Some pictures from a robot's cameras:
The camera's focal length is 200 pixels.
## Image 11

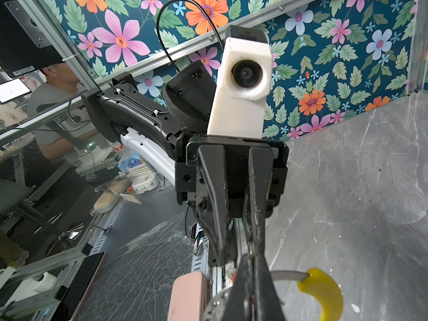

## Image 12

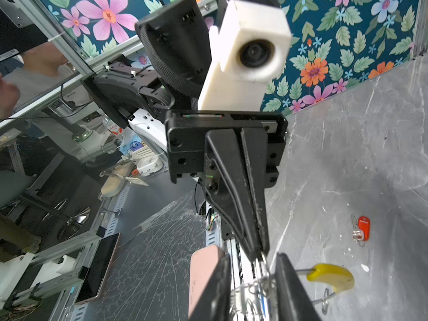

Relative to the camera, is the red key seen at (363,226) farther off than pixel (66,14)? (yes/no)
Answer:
no
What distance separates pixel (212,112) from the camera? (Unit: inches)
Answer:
6.3in
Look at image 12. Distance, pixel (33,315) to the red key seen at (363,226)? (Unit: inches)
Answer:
34.9in
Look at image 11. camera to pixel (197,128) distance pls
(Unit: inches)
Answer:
9.4in
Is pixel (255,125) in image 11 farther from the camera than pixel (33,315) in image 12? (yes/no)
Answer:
no
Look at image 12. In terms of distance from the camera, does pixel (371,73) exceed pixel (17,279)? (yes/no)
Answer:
no
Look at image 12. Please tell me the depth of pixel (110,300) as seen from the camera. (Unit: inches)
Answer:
22.1in
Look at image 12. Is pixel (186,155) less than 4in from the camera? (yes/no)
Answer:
no
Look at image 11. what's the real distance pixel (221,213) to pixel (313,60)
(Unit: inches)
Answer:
26.5in
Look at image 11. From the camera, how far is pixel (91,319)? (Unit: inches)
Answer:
21.4in
